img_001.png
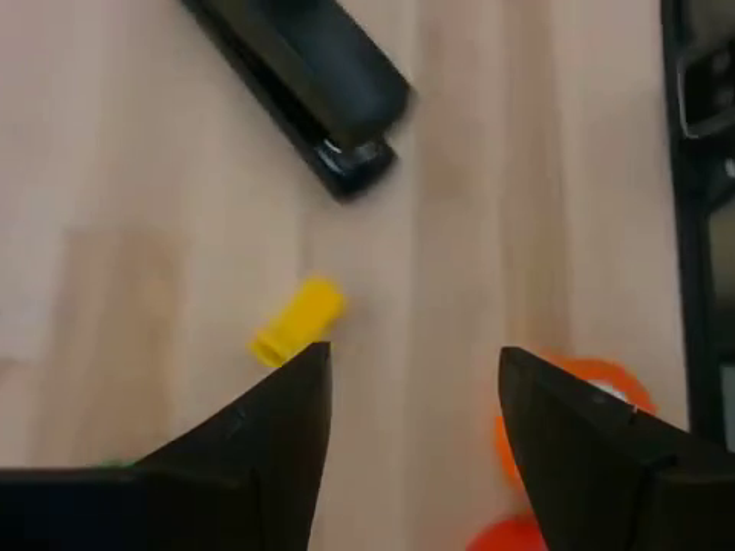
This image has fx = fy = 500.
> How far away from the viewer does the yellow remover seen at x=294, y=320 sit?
~0.174m
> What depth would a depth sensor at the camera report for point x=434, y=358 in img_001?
~0.200m
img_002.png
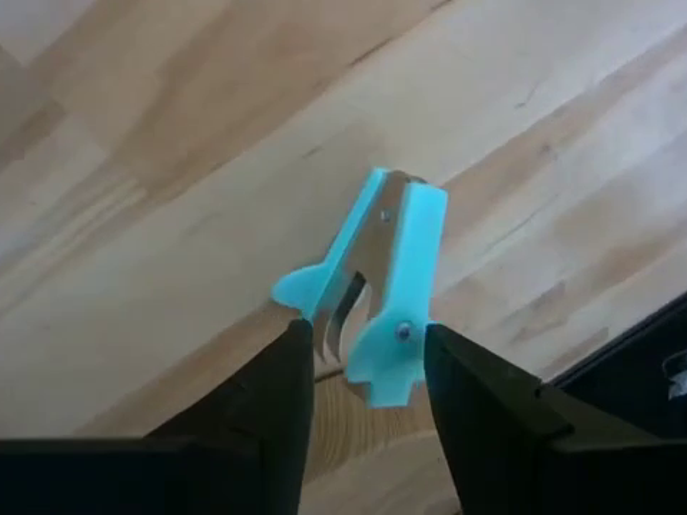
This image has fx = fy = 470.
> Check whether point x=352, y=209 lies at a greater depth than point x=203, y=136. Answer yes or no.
yes
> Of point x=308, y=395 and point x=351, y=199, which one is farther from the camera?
point x=351, y=199
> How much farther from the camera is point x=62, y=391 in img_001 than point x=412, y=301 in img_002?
0.065m
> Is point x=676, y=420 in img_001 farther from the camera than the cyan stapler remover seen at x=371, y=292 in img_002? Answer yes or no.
yes
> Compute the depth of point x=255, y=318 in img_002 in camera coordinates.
~0.130m
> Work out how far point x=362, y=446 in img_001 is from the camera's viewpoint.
~0.188m
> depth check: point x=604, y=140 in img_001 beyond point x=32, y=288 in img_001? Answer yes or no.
yes
